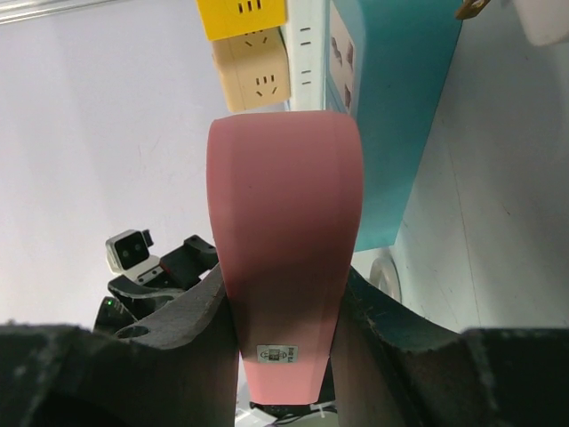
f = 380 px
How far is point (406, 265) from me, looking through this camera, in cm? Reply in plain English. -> Seen from the camera, point (406, 265) lies at a depth of 21.8 centimeters.
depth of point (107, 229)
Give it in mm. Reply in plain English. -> The camera sees point (107, 229) at a depth of 876 millimeters.
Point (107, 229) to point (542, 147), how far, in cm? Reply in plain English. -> The distance separating point (107, 229) and point (542, 147) is roughly 91.5 centimeters.
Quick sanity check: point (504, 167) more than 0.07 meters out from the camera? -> yes
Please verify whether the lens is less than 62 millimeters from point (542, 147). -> no
